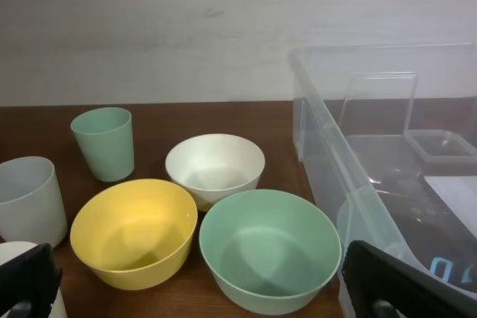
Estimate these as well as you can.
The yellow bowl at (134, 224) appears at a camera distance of 0.314 metres.
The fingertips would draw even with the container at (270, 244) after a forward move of 0.163 metres.
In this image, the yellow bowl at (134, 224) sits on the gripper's left.
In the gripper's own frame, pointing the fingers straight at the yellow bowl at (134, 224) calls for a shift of 0.073 metres left and 0.133 metres down.
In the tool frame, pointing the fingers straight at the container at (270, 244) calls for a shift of 0.067 metres right and 0.147 metres down.
